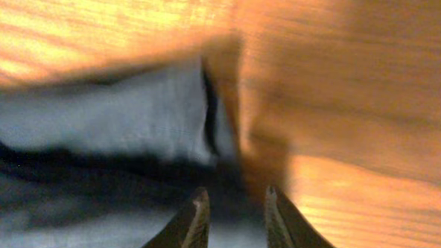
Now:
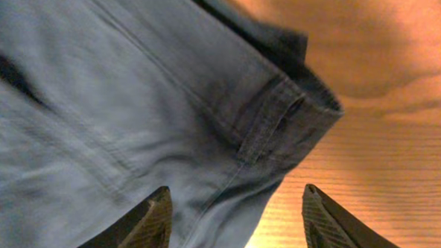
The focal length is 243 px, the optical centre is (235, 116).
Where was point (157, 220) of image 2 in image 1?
on the gripper
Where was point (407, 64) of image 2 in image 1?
out of view
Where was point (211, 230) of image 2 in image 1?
out of view
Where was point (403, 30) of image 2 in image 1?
out of view
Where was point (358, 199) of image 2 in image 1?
out of view
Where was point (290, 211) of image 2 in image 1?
out of view
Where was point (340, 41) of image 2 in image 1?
out of view
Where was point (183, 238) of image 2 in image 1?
out of view
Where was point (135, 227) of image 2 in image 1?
on the gripper
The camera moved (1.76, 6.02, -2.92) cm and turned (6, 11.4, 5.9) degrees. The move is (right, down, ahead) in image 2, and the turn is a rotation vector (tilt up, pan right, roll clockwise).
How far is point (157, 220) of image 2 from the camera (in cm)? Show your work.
Same point in image 1: it moves with the camera, so can't triangulate
Estimated depth ≈ 8.1 cm
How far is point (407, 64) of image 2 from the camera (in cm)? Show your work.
Same point in image 1: out of view, so can't triangulate
Estimated depth ≈ 18.3 cm
